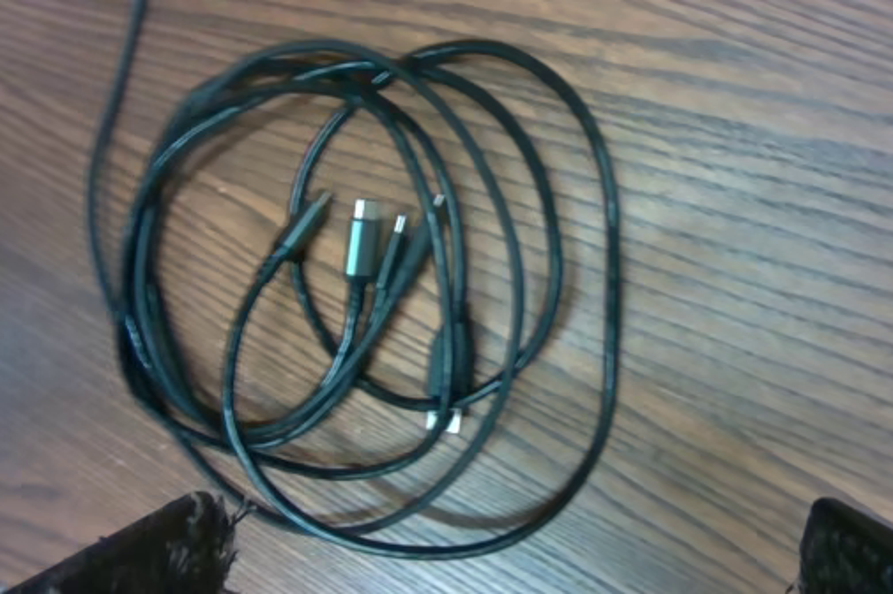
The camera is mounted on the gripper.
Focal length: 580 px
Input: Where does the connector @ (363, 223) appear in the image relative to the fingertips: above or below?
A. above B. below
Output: A. above
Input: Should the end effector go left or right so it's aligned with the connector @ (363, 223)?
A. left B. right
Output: A. left
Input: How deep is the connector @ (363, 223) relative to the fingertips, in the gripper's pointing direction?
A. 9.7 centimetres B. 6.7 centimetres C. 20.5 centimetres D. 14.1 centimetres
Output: D. 14.1 centimetres
